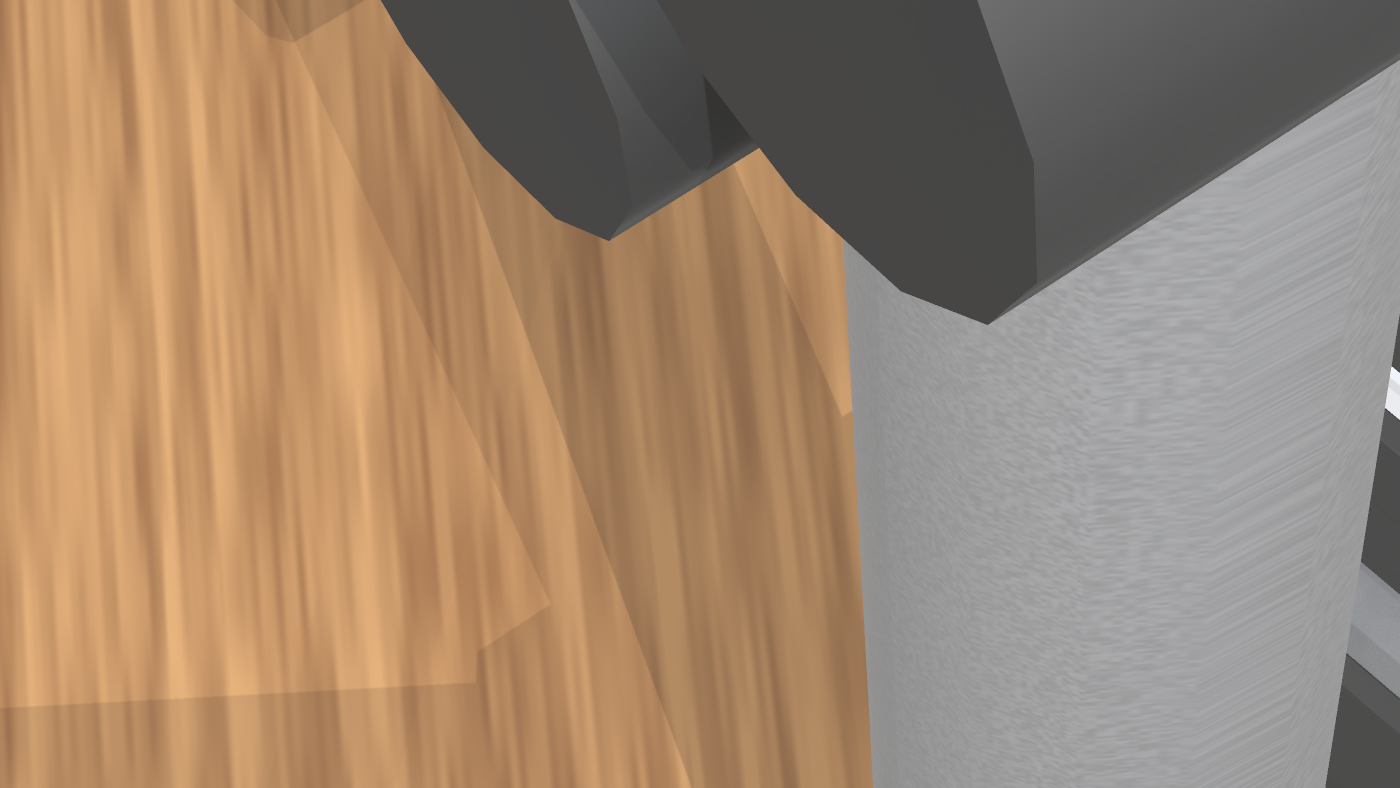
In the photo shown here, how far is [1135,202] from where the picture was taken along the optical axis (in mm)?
401

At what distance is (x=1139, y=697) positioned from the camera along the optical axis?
0.541 meters

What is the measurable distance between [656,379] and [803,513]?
45 millimetres

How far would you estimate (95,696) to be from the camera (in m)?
0.915

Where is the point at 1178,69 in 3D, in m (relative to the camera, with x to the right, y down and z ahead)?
(0.043, -0.029, 0.388)

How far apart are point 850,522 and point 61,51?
208 mm

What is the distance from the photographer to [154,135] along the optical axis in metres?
0.965

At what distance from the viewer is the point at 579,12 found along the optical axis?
0.524m

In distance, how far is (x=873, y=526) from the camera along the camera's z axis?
1.808 feet

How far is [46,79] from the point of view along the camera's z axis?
96.9 centimetres

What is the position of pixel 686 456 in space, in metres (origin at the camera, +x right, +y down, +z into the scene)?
(-0.003, 0.014, 0.941)

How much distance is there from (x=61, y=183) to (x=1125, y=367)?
0.526 m

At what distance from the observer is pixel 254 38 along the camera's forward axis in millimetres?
975

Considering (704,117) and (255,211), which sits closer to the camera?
(704,117)

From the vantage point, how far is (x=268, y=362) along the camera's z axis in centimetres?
94.5

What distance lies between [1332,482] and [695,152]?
0.093m

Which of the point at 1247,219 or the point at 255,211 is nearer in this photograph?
the point at 1247,219

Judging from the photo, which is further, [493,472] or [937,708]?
[493,472]

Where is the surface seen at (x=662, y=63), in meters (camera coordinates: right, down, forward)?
(-0.005, -0.041, 0.532)

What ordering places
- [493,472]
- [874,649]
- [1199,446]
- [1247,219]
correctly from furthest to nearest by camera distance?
[493,472]
[874,649]
[1199,446]
[1247,219]

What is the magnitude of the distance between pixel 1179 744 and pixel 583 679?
14.86 inches

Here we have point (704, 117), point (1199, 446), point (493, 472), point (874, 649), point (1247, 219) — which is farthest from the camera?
point (493, 472)

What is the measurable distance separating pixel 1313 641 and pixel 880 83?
0.551 feet
